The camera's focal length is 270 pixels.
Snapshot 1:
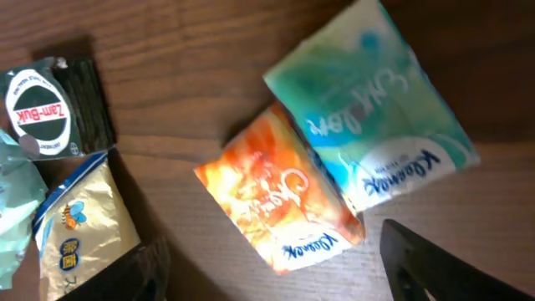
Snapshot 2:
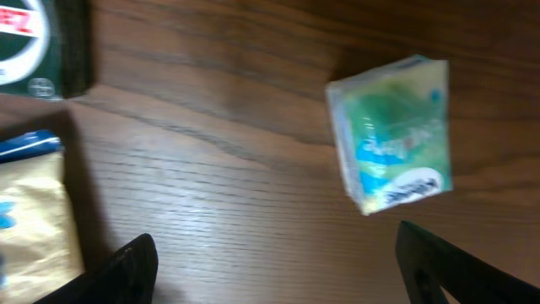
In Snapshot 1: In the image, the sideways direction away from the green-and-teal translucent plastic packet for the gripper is right.
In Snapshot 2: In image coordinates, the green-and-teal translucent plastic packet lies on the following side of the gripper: right.
